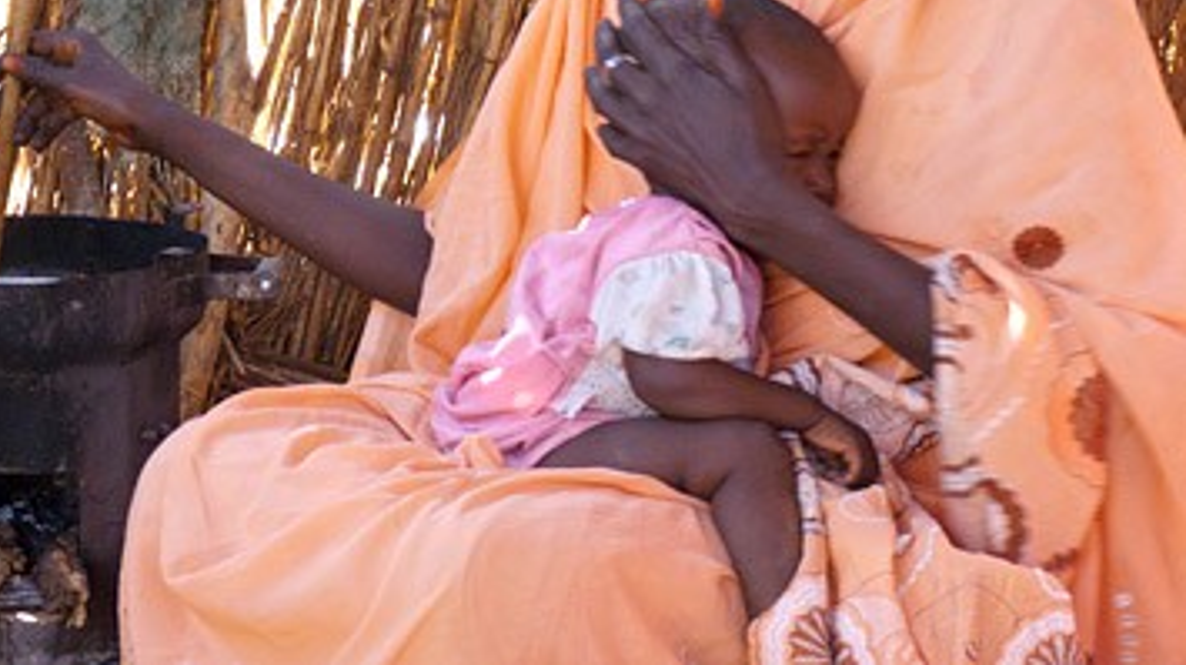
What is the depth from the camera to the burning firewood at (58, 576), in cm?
408.2
